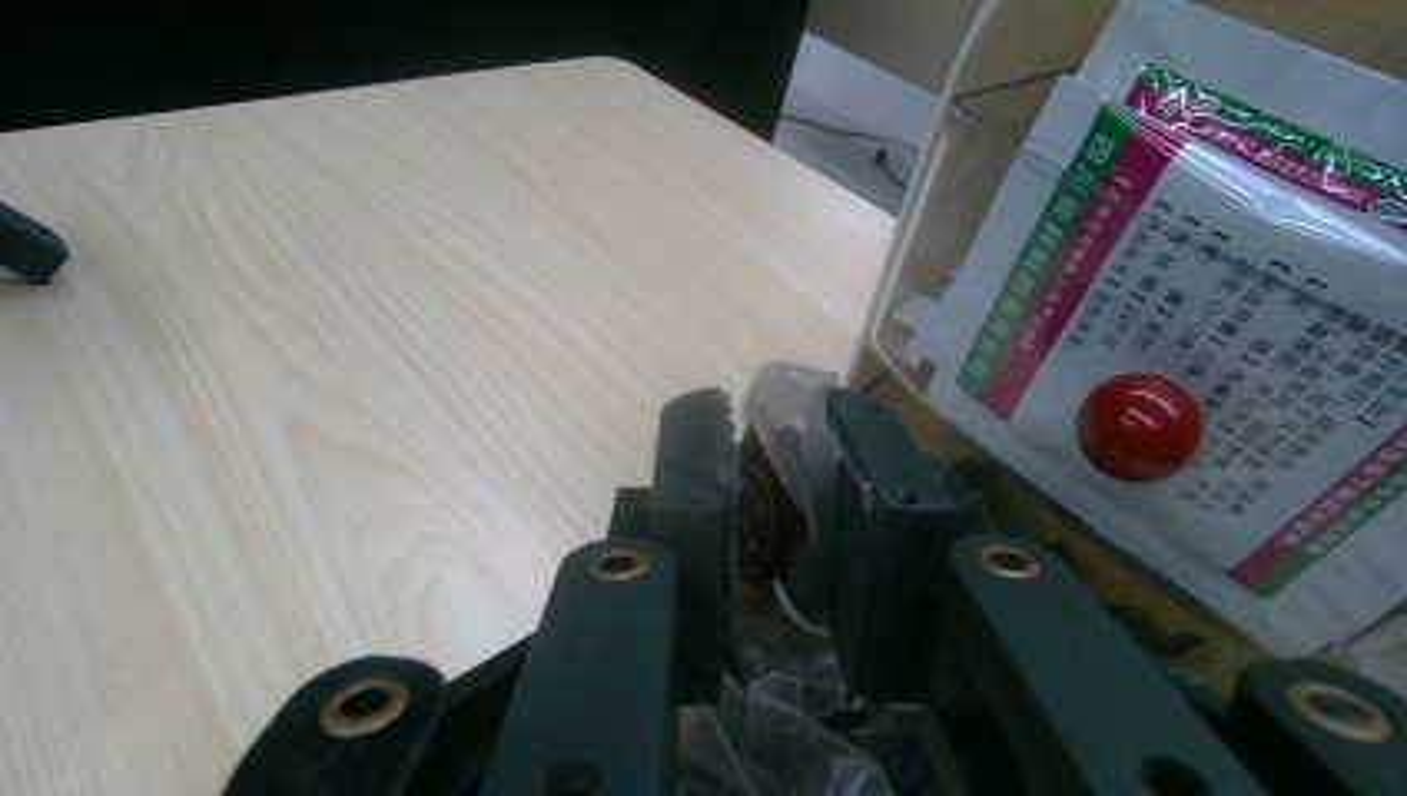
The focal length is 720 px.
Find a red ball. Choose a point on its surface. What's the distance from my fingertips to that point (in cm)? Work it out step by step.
Where the fingertips would meet: at (759, 439), depth ≈ 11.2 cm
Red ball: at (1139, 416), depth ≈ 11.0 cm
Ahead = object depth - fingertip depth = 11.0 - 11.2 = -0.2 cm
Right of the fingertips ≈ 5.8 cm
Down from the fingertips ≈ -0.4 cm
Distance = √(ahead² + right² + down²) = √((-0.2)² + 5.8² + (-0.4)²) = 5.8 cm
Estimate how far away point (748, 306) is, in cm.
35.7
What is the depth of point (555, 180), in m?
0.418
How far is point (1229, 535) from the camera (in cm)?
11.8
